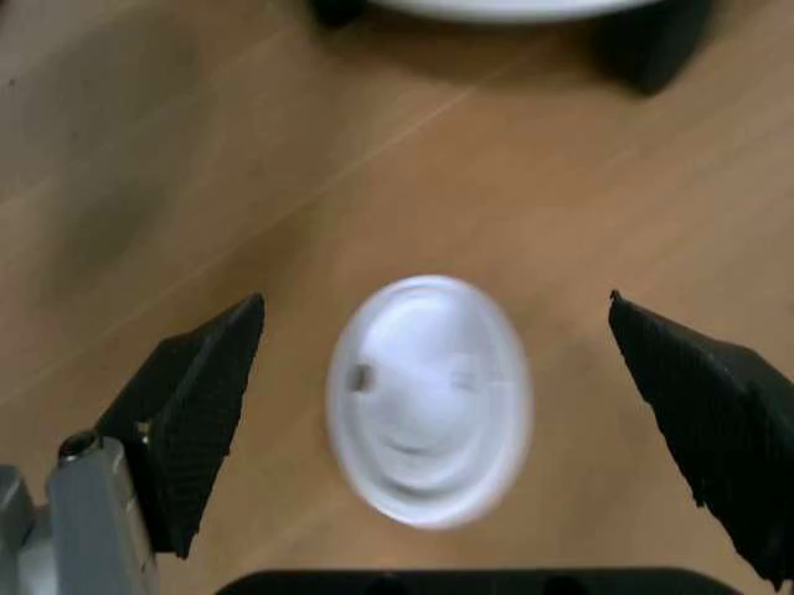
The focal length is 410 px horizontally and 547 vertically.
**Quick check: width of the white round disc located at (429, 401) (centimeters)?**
10.4 centimetres

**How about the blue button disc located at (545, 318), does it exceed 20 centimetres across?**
There isn't a blue button disc in this view.

